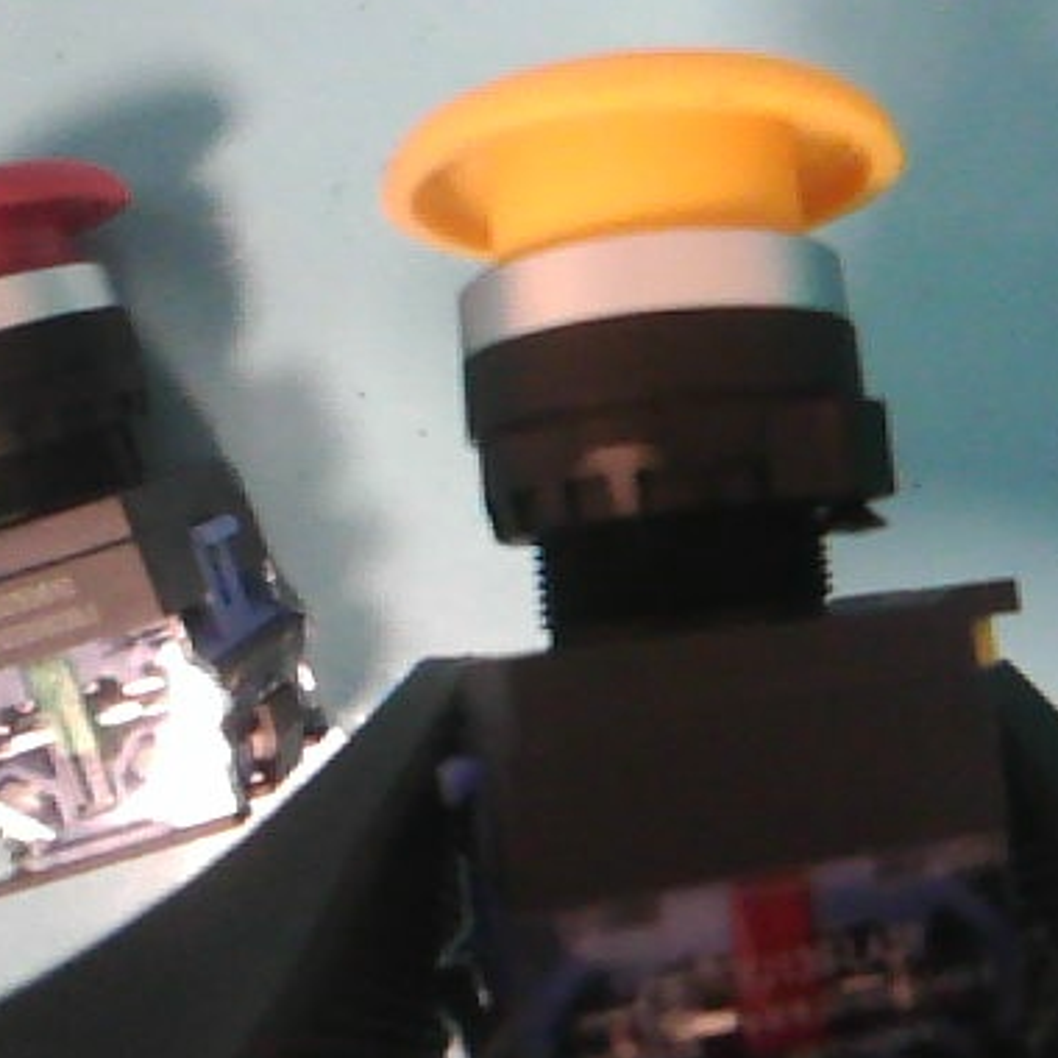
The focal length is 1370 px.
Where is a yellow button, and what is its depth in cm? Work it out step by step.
Location: (638, 140)
Endpoints: (388, 171), (892, 127)
Size in pixels = sqrt((892 - 388)**2 + (171 - 127)**2) = 506 px
Physical size ~ 4.0 cm
Distance = focal length * physical size / size in pixels = 1370 * 4.0 / 506 = 10.8 cm
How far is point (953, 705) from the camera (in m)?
0.093
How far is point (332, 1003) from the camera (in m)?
0.067
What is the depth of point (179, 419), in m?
0.189
